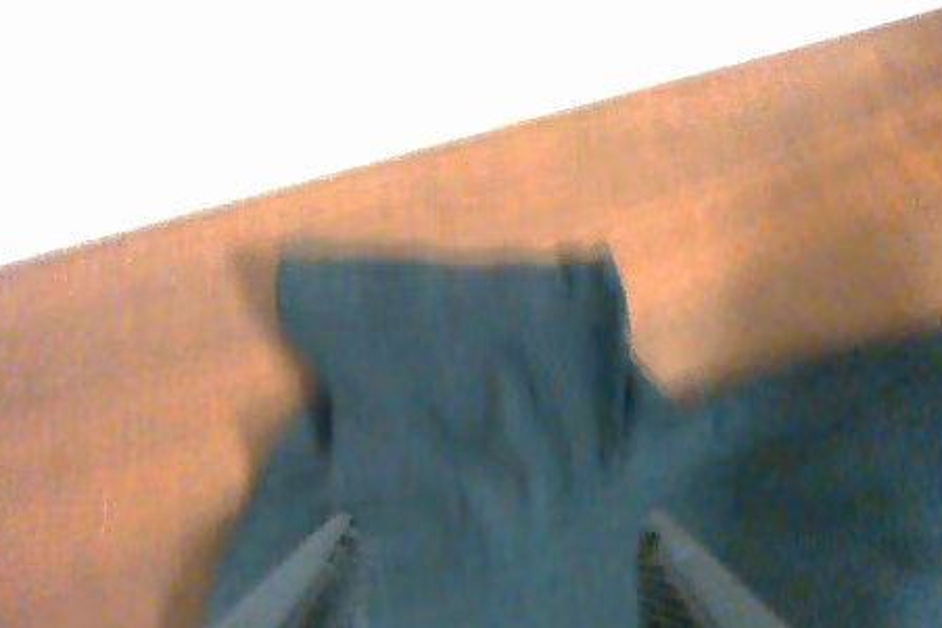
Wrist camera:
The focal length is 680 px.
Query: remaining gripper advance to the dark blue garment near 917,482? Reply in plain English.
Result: The forward distance from the fingertips along the tool axis to the dark blue garment near 917,482 is 236 mm.
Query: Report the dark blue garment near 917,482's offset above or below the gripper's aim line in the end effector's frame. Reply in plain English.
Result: The up/down move of the end effector in its own frame that lines it up with the dark blue garment near 917,482 is 191 mm down.
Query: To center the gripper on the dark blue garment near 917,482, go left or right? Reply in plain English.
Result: Relative to the end effector, the dark blue garment near 917,482 falls on the right.
